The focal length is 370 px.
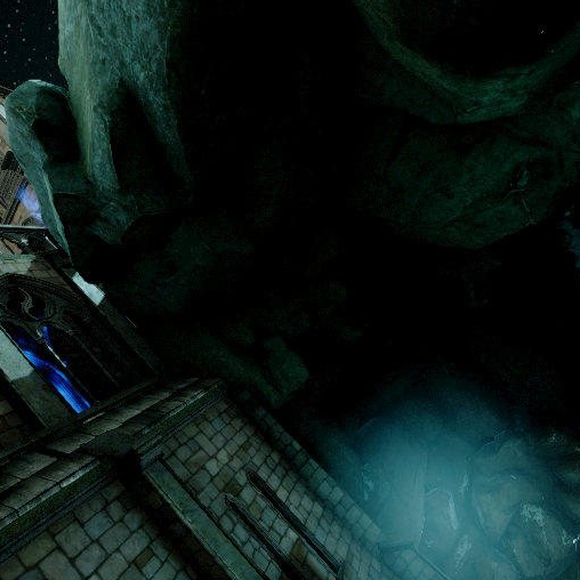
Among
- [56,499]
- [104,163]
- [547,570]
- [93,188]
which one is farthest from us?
[547,570]

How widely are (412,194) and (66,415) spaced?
9064 millimetres

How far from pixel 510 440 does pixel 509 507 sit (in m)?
2.69

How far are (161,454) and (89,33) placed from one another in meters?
7.24

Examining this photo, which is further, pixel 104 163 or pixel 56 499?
pixel 104 163

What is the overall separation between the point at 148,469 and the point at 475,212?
8378 millimetres

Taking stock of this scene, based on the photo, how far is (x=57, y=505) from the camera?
5.48 m

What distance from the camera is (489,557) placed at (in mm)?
13930

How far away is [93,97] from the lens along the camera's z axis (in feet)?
19.8

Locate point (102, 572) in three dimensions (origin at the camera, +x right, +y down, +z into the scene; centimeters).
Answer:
(-286, 432, 535)

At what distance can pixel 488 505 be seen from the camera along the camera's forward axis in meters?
14.6

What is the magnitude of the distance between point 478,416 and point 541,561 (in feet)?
18.6

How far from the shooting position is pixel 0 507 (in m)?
5.15

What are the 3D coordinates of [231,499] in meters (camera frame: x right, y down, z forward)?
(-1.29, 4.62, 7.77)

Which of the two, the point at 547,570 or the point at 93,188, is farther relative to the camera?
the point at 547,570

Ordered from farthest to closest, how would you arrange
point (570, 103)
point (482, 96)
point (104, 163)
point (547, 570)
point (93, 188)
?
point (547, 570) → point (93, 188) → point (104, 163) → point (570, 103) → point (482, 96)

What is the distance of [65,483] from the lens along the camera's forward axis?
5.78 meters

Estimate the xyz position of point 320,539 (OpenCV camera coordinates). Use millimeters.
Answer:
(721, 5996, 8429)

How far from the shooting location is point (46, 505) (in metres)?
5.39

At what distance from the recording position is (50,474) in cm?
592

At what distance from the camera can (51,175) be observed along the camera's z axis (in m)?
7.04

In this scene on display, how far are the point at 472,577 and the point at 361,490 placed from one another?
7867 millimetres

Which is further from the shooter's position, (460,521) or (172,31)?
(460,521)
